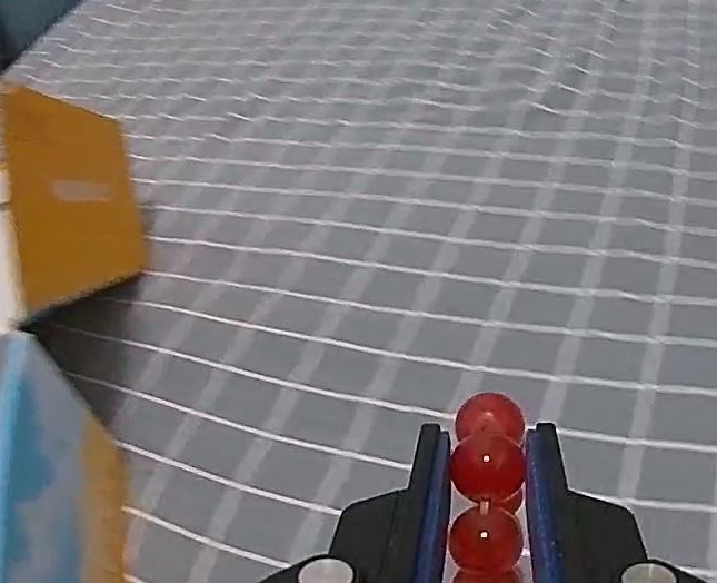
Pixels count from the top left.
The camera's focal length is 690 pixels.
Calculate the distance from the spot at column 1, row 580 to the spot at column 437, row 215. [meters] roughly 0.386 meters
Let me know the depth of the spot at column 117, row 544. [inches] roughly 13.6 inches
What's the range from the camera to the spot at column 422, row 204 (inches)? roughly 20.5 inches
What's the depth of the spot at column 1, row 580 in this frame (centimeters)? roughly 22.7 centimeters
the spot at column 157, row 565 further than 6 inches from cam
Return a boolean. true
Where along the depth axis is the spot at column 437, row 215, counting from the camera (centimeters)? roughly 50.8 centimeters
